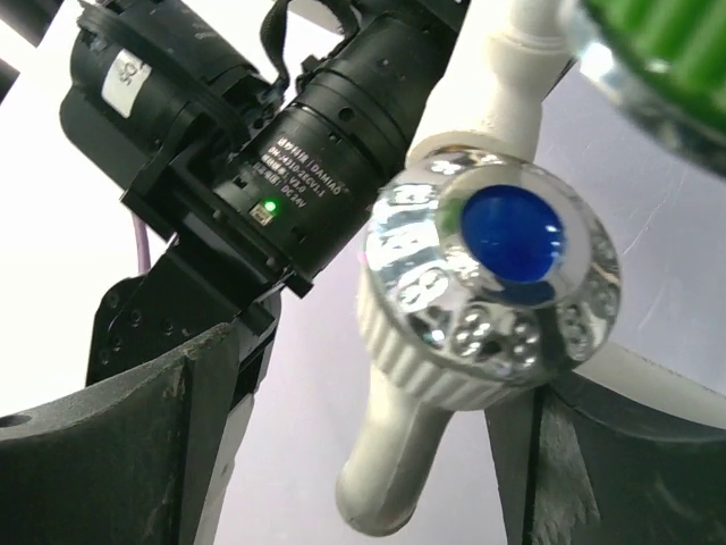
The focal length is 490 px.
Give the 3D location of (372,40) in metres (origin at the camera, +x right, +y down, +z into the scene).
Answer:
(0.004, -0.091, 0.193)

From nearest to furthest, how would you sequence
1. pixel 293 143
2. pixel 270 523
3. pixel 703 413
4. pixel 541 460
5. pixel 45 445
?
pixel 45 445 → pixel 541 460 → pixel 293 143 → pixel 703 413 → pixel 270 523

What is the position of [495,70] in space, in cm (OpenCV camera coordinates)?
(3.7, -5.6, 13.5)

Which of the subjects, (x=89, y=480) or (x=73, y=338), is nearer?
(x=89, y=480)

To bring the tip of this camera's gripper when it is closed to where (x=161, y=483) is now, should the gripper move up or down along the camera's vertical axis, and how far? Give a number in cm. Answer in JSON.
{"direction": "down", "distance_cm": 2.3}

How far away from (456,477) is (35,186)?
635mm

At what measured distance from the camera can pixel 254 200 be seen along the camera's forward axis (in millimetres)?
177

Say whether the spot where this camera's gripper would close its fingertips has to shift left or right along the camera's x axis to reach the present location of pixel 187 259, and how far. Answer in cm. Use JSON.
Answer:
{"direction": "left", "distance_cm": 6.2}

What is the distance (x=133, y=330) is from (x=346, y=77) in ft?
0.412

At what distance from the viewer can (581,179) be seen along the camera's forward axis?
60.4cm

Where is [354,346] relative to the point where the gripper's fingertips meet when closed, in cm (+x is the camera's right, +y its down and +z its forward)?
(-0.8, 6.9, 43.7)

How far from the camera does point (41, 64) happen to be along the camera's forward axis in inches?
25.69

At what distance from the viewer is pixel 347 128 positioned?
18.1 cm

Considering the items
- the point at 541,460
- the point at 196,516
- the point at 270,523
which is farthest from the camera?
the point at 270,523

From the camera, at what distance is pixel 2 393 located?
607 mm

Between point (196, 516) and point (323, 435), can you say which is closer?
point (196, 516)

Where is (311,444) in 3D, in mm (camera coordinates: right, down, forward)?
(-60, 200, 573)

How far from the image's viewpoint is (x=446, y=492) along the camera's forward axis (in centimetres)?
57.3

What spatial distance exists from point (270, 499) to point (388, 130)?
50.9 centimetres

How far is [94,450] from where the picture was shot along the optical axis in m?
0.075

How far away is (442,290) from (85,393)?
69mm

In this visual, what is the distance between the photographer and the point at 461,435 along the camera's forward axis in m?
0.579

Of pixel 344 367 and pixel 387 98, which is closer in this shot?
pixel 387 98

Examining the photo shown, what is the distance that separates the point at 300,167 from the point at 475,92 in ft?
0.230

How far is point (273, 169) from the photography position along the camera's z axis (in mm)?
178

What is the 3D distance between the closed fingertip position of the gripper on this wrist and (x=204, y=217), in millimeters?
74

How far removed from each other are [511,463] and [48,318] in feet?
2.165
